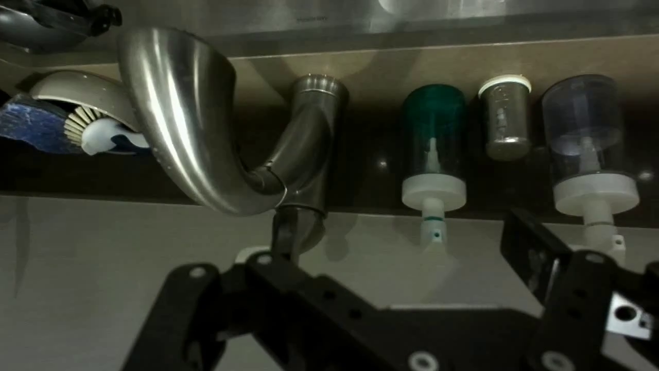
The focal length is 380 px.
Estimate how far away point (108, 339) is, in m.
0.447
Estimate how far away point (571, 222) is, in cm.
40.0
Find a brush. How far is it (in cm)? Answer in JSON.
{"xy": [105, 137], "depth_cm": 44.8}
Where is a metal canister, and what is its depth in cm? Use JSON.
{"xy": [507, 116], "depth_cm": 34.3}
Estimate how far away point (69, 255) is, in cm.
50.5
